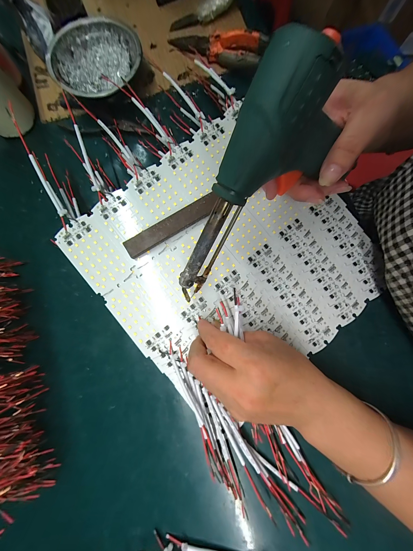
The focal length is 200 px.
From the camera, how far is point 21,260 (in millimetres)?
271

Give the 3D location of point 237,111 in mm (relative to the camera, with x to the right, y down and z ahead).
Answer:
(38, -204, 252)

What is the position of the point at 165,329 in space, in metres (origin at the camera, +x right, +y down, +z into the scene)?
(-0.046, 0.061, 0.228)

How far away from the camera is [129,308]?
228 mm

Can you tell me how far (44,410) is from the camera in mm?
239

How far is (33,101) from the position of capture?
0.311 meters

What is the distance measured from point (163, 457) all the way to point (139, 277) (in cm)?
20.8

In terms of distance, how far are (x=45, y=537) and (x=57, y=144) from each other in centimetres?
48.8

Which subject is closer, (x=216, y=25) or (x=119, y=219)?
(x=119, y=219)

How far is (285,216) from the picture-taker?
0.806 feet

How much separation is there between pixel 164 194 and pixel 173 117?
139mm

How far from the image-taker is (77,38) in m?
0.286

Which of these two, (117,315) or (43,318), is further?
(43,318)

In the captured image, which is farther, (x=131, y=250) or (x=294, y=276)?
(x=294, y=276)

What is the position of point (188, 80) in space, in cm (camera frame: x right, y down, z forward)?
(-2.9, -30.1, 31.2)

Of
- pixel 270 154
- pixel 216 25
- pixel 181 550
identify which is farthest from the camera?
pixel 216 25

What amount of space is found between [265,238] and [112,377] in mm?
252

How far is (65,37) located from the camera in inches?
10.90

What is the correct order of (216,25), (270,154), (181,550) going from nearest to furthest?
(270,154)
(181,550)
(216,25)

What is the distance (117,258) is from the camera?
231 mm

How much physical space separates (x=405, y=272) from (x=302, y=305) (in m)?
0.101

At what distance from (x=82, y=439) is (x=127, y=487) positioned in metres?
0.074

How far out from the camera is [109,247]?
232 mm
